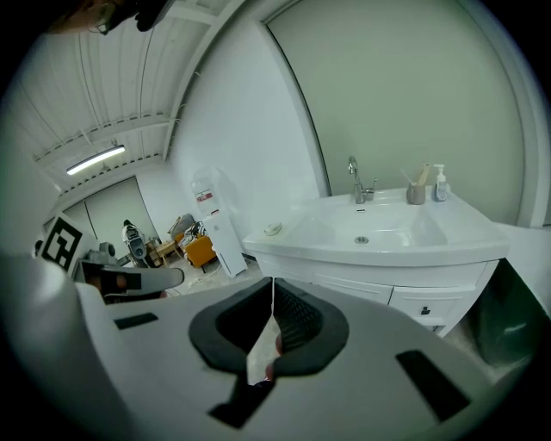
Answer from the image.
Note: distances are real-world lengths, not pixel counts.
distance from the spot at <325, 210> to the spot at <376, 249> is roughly 485 mm
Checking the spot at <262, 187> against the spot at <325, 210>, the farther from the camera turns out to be the spot at <262, 187>.
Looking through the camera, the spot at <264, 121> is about 850 mm away.
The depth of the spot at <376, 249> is 287 mm.
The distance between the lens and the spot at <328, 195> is 925 mm.
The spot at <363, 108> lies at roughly 550 mm from the camera.
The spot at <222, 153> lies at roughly 1321 mm from the camera.
